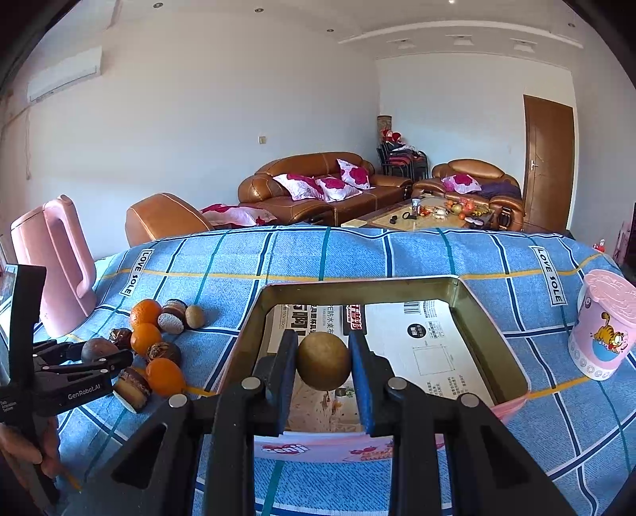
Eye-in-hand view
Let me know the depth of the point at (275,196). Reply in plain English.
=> Roughly 2.24 metres.
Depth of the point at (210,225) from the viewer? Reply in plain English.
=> Roughly 1.03 metres.
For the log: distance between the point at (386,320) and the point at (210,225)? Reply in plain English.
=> ~1.02 metres
